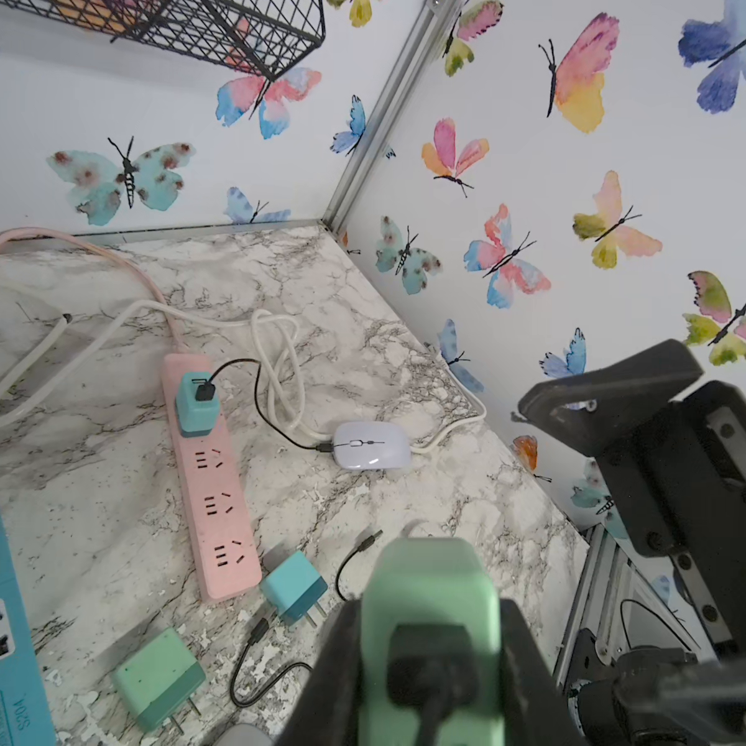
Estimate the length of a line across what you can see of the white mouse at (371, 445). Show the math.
Actual span ≈ 5.6 cm
Endpoints: (370, 421), (372, 469)
Span in the image = sqrt((372 - 370)^2 + (469 - 421)^2) = 48 px
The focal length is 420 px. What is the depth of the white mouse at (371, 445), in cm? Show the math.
Distance from the camera = focal length * actual span / span in the image = 420 * 5.6 / 48 = 49.0 cm
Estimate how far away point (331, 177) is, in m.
0.753
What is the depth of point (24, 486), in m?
0.324
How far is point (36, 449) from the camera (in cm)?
34.1
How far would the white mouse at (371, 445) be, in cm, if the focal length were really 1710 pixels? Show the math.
Distance from the camera = focal length * actual span / span in the image = 1710 * 5.6 / 48 = 199.5 cm
